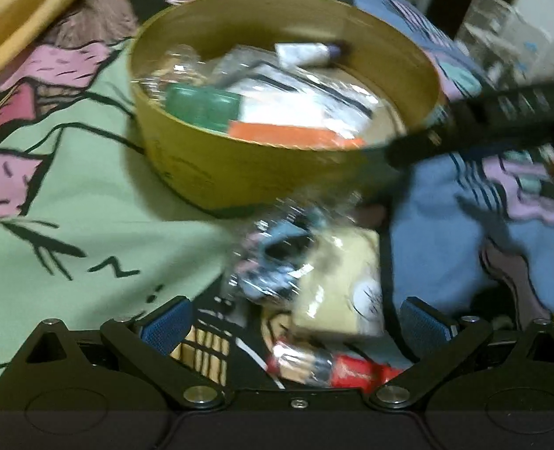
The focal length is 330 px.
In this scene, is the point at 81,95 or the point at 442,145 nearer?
the point at 442,145

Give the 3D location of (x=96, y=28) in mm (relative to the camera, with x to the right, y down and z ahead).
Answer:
(-263, -276, 355)

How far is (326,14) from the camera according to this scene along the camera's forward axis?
0.33 metres

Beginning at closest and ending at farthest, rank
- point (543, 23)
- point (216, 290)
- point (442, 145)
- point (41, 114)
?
point (442, 145)
point (216, 290)
point (41, 114)
point (543, 23)

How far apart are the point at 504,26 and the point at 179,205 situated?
200.4 cm

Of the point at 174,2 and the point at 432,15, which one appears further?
the point at 432,15

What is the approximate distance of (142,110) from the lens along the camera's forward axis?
0.20 meters

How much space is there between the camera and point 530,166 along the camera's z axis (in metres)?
0.33

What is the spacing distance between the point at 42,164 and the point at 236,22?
25.8cm

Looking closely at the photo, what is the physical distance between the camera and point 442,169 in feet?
0.94

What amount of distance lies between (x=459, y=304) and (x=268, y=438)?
214 millimetres

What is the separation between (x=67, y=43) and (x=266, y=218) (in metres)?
0.40

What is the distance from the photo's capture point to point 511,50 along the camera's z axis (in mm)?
1258

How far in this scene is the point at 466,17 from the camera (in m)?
1.47

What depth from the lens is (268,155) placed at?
0.581 feet

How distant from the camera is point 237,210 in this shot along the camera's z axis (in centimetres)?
22.4

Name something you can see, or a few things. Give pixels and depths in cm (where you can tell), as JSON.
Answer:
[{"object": "beige packet", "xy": [339, 290], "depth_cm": 18.6}, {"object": "round gold tin", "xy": [195, 162], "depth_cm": 19.6}, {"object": "clear crinkly packet", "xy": [274, 260]}]

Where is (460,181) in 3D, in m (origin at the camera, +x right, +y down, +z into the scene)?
(0.176, -0.042, 0.281)
